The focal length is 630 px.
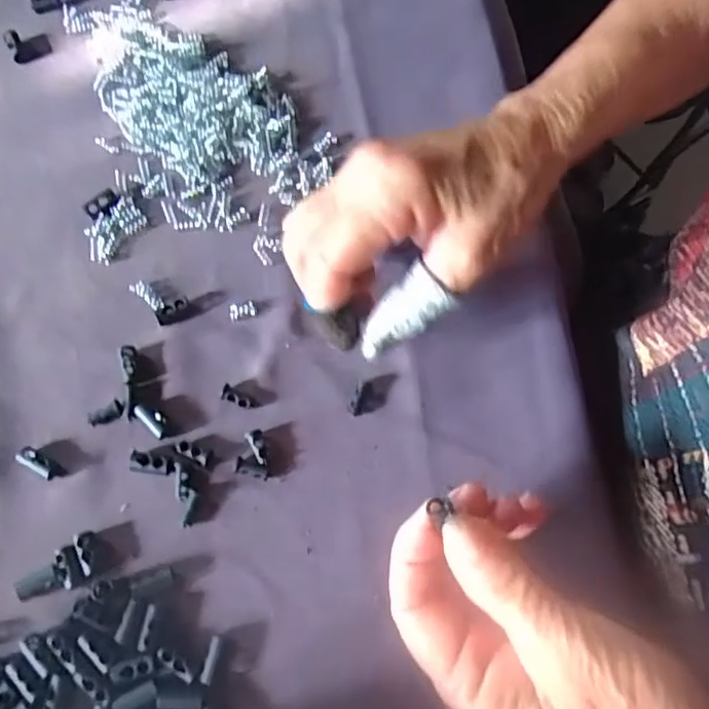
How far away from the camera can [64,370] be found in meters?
0.295

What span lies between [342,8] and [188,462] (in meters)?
0.281

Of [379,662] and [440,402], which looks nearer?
[379,662]

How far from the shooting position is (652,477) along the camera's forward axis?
0.288m

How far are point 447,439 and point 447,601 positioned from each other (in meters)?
0.087

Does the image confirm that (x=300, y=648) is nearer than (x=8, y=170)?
Yes

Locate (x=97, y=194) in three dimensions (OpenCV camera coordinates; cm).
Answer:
(-13.4, -8.2, 32.7)

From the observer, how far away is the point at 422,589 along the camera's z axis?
22.4 centimetres

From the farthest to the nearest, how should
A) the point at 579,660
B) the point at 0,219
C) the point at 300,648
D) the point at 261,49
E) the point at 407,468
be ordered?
the point at 261,49, the point at 0,219, the point at 407,468, the point at 300,648, the point at 579,660

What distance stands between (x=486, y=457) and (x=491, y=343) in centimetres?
5.5

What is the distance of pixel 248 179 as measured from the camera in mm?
339

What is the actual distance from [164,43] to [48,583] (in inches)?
11.60

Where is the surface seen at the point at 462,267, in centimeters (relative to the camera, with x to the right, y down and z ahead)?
(4.2, -3.3, 25.2)

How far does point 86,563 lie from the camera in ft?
0.850

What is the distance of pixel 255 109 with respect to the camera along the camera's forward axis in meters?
0.346

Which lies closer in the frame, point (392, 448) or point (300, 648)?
point (300, 648)

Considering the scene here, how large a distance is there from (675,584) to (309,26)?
351 millimetres

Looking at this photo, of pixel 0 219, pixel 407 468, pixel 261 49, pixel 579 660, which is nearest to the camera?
pixel 579 660

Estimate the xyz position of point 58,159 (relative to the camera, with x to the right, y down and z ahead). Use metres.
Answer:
(-0.160, -0.104, 0.339)

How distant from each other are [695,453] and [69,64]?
378 mm

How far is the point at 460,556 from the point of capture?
0.217 m

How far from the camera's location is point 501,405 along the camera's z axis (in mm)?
299

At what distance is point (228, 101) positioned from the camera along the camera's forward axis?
344mm
